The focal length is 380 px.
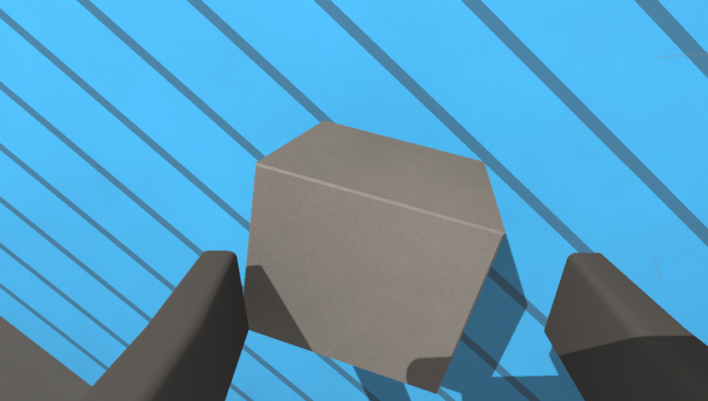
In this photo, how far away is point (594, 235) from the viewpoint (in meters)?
0.12

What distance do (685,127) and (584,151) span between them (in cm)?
2.4

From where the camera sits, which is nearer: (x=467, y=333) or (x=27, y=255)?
(x=467, y=333)

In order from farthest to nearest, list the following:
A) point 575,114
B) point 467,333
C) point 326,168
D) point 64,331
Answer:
point 64,331 → point 467,333 → point 575,114 → point 326,168

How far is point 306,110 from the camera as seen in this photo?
12.2 centimetres

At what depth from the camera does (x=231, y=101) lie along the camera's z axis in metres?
0.13

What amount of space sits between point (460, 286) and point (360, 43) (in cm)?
7.4

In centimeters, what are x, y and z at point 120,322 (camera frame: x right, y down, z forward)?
(-11.2, 5.9, 18.3)

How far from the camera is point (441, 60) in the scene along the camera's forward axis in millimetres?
108

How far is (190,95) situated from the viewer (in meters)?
0.13

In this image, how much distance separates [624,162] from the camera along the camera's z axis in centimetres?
10.7

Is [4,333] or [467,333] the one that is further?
[4,333]

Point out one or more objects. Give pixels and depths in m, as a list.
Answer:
- block [369, 250]: 0.080 m

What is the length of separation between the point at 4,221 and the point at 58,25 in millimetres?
101

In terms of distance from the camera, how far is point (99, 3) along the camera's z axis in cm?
12.4

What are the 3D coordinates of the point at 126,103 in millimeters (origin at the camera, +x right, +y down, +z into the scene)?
(-82, -35, 136)

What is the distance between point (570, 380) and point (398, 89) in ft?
0.40

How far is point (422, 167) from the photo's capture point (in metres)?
0.10
